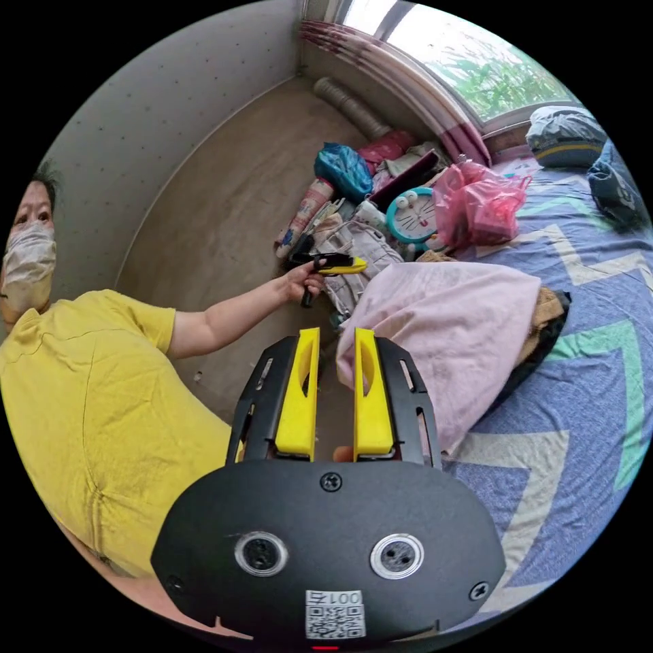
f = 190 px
(1) Give me the range from the camera to the point at <184, 303>.
A. 292 cm
B. 82 cm
C. 155 cm
D. 551 cm
Solution: C. 155 cm
(2) Depth comparison between the point at <403, 390> and the point at <216, 390>: which is farther?
A. the point at <403, 390>
B. the point at <216, 390>
Solution: B. the point at <216, 390>
(3) Using depth, how far is the point at <349, 167> from the point at <216, 390>?
A. 52 cm
B. 241 cm
C. 145 cm
D. 87 cm
Solution: B. 241 cm
(4) Who is nearer to the camera, the point at <225, 415> or the point at <184, 252>?
A. the point at <225, 415>
B. the point at <184, 252>
Solution: B. the point at <184, 252>
(5) depth of the point at <355, 238>
A. 42 cm
B. 72 cm
C. 123 cm
Solution: B. 72 cm
(6) How far is the point at <355, 238> from the point at <403, 390>?
A. 149 cm
B. 77 cm
Solution: B. 77 cm
(7) Distance of the point at <349, 167> from the lens?
A. 56 cm
B. 165 cm
C. 33 cm
D. 96 cm
Solution: D. 96 cm
(8) How far do you reckon the point at <184, 303> is from the point at <184, 252>?
A. 48 cm
B. 28 cm
Solution: A. 48 cm
